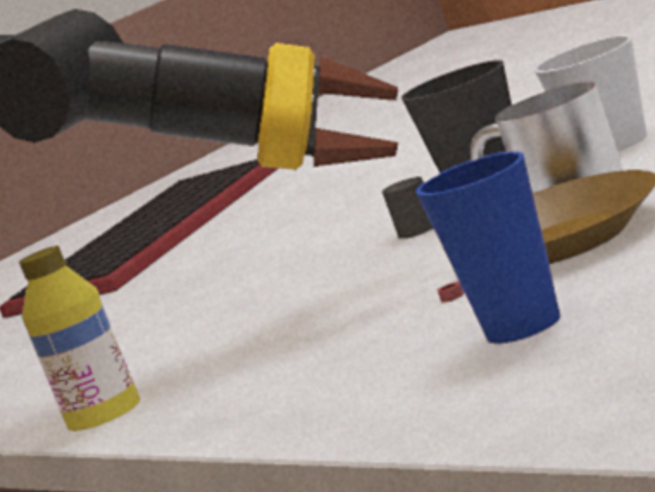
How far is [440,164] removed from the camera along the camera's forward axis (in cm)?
156.1

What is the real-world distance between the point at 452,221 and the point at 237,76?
0.266 metres

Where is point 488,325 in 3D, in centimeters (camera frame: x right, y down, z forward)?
(9.8, 4.8, 120.4)

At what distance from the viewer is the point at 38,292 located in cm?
134.1

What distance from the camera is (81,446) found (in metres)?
1.319

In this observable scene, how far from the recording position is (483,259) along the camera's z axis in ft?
3.878

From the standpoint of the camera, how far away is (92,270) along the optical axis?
1.799m

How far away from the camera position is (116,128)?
87.74 inches

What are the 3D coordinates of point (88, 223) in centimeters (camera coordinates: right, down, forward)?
(-25.8, -2.4, 215.1)

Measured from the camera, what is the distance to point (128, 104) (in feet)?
4.535

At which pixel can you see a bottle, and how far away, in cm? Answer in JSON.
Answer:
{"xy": [74, 342], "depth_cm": 133.9}

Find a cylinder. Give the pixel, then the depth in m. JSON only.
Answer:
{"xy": [405, 208], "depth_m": 1.545}

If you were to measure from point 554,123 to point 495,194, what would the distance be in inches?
11.31

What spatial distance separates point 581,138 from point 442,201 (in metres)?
0.302

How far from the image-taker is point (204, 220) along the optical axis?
1903mm

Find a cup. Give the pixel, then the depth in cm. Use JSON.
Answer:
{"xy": [495, 244], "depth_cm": 117.8}
